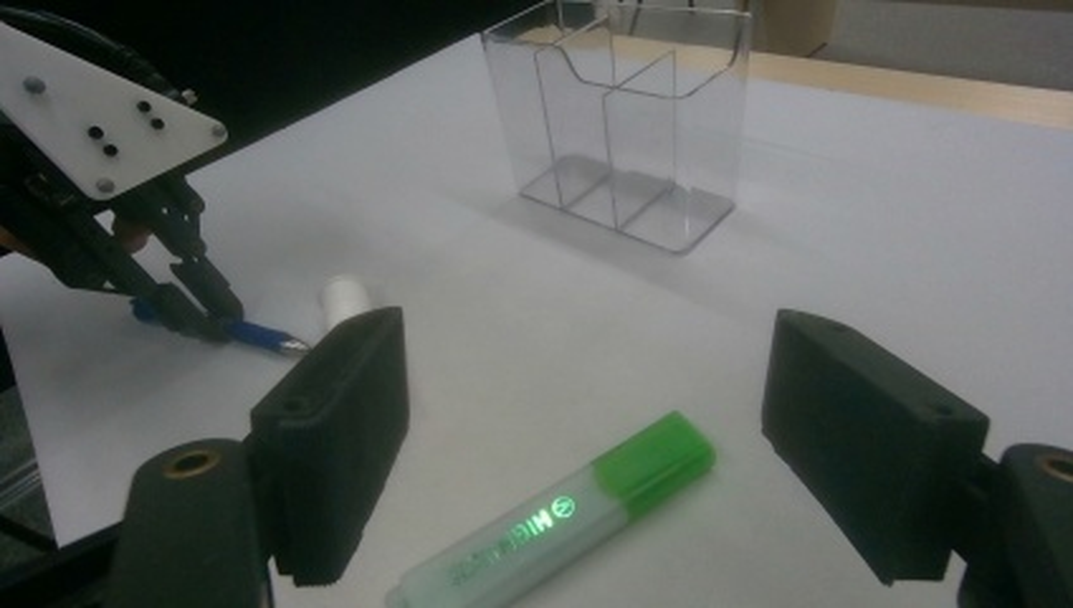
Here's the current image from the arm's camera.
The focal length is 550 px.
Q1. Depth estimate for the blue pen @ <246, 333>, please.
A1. 29.1cm

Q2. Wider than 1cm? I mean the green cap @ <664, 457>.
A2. yes

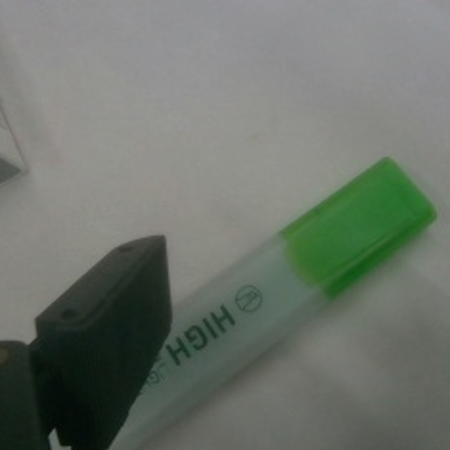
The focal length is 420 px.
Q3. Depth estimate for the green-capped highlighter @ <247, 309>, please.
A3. 11.1cm

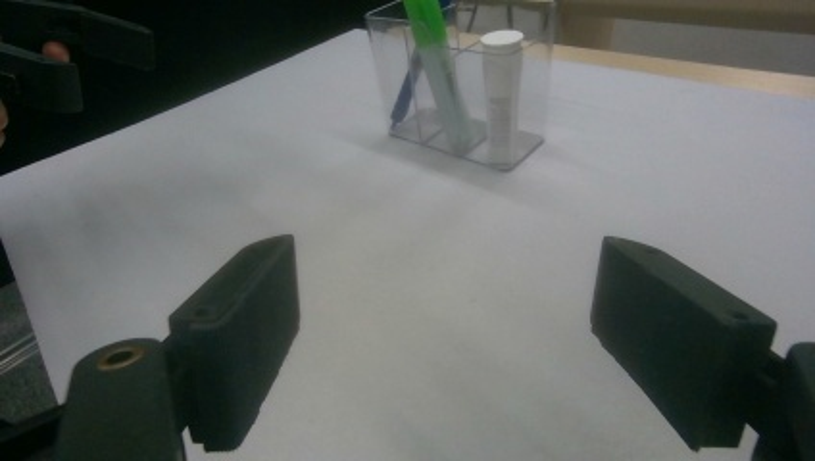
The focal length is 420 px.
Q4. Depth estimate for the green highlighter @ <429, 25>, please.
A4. 28.3cm

